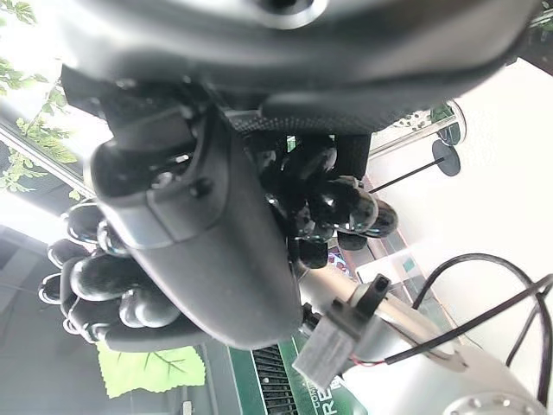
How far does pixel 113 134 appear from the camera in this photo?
0.203ft

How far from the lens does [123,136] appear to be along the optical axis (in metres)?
0.06

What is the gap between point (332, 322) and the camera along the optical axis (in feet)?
0.69

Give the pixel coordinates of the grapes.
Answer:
(333, 203)

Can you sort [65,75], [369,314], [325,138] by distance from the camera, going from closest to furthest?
[65,75]
[325,138]
[369,314]

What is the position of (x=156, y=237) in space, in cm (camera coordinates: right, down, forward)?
(-3.1, 0.6, 6.8)

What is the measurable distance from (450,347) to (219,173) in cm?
23.7

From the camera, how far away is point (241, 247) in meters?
0.07

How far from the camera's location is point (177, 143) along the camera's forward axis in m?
0.06

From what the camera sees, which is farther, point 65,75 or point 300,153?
point 300,153

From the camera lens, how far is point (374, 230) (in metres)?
0.14

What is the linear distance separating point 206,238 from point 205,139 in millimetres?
25

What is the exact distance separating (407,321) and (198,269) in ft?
0.66

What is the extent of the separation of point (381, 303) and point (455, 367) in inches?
2.54

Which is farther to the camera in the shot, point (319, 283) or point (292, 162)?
point (319, 283)

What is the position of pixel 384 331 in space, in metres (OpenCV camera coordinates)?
(0.088, 0.092, 0.207)

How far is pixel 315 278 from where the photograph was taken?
0.24 m

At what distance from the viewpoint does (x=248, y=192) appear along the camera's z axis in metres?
0.07
